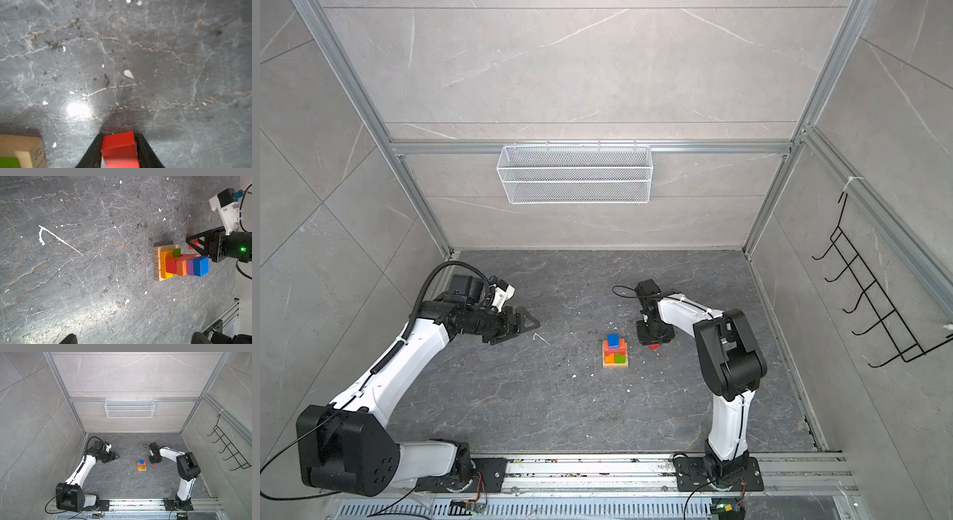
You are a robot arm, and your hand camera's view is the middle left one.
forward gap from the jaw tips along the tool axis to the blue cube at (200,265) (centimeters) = 17.1
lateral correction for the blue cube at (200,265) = right
